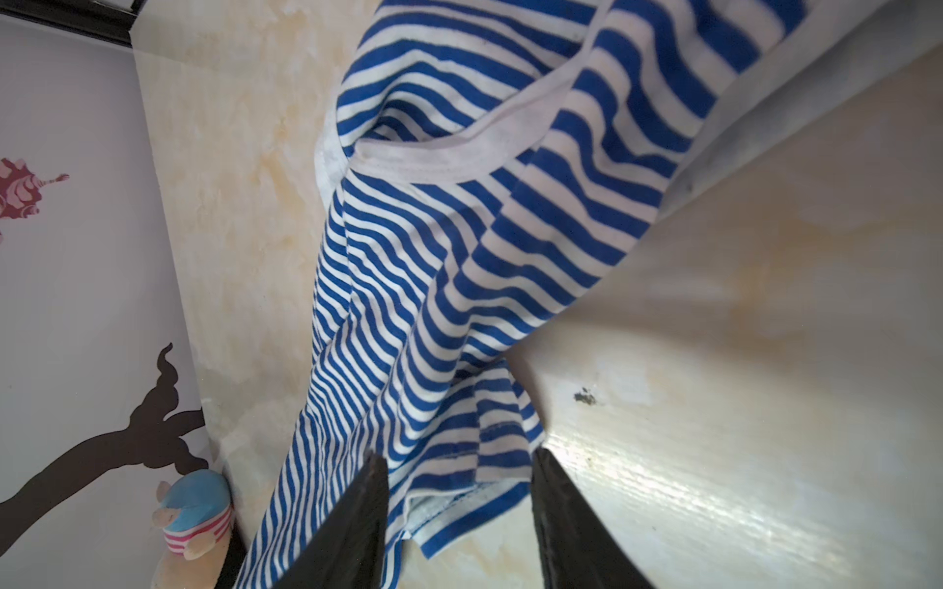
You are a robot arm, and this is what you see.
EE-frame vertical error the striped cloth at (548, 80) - 9.5cm up
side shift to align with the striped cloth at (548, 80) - 2.7cm right
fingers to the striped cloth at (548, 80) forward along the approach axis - 5.8cm
